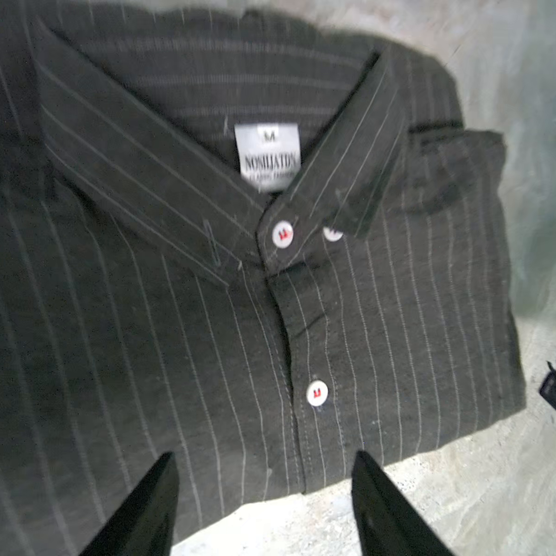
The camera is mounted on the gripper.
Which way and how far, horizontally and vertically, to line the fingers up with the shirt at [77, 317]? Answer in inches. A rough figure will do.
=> left by 3 inches, up by 1 inch
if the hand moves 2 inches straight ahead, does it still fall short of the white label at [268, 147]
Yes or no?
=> yes
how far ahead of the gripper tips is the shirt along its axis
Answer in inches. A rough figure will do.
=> 2 inches
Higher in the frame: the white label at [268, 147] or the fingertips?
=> the white label at [268, 147]
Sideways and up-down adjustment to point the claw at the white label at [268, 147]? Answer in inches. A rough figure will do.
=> right by 0 inches, up by 3 inches
